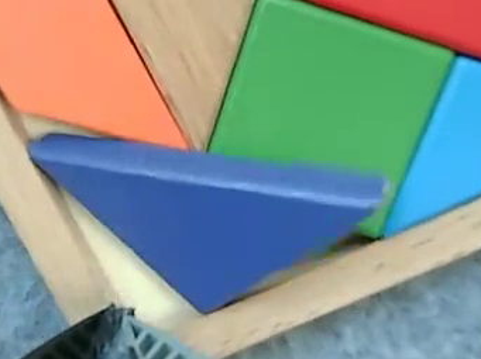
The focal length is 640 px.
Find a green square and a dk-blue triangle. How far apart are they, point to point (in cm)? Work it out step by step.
Green square: pixel (336, 90), depth ≈ 11.1 cm
Dk-blue triangle: pixel (217, 221), depth ≈ 11.5 cm
Gap in the image plane ≈ 3.1 cm
Depth gap = 11.5 − 11.1 = 0.4 cm
Straight-line distance = √(gap in the image plane² + depth gap²) = √(3.1² + 0.4²) = 3.1 cm
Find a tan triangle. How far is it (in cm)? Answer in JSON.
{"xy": [182, 3], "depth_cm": 11.1}
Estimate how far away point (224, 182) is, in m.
0.11
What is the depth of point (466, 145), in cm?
11.2
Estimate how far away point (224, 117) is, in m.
0.12
